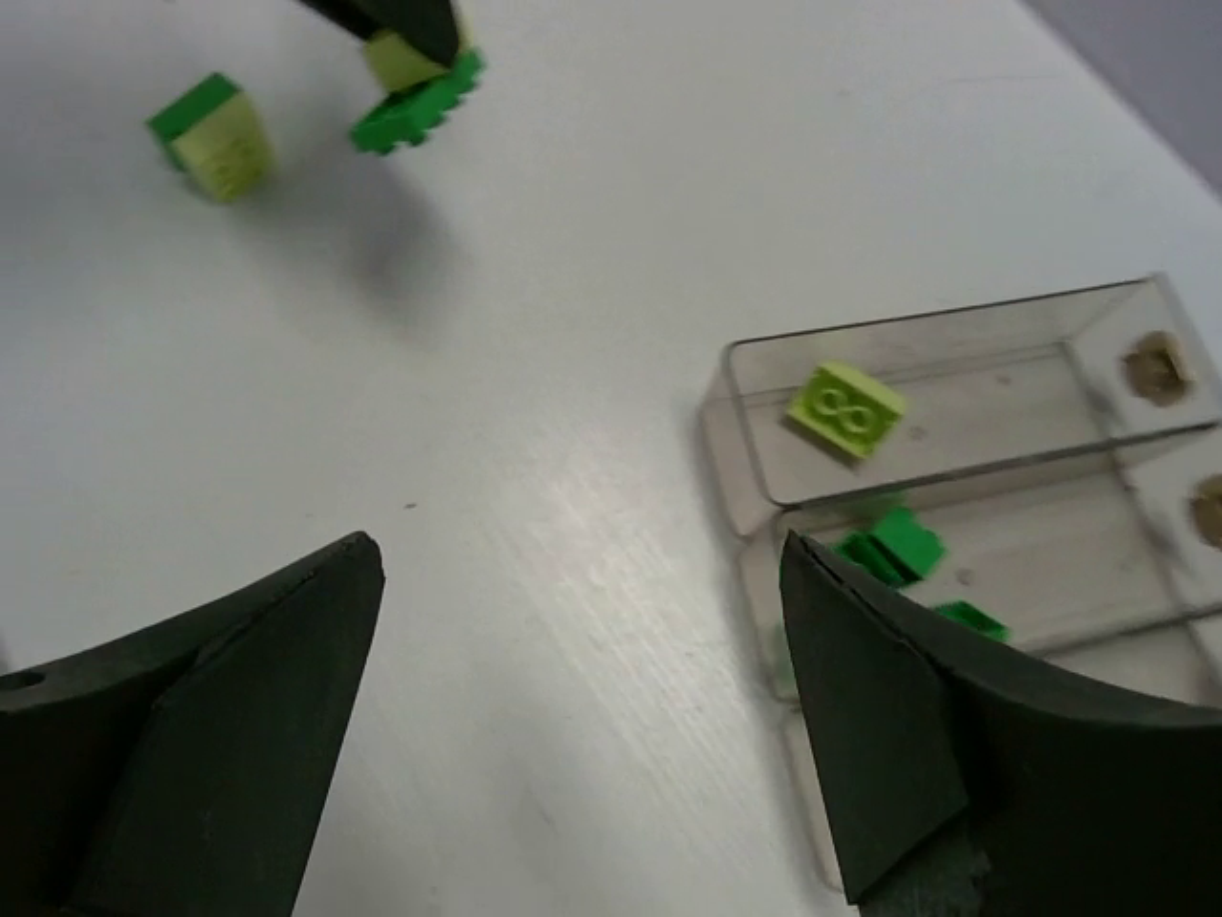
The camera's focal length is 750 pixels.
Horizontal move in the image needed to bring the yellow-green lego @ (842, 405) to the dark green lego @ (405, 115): left.
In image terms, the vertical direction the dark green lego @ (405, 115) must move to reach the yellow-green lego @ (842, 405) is down.
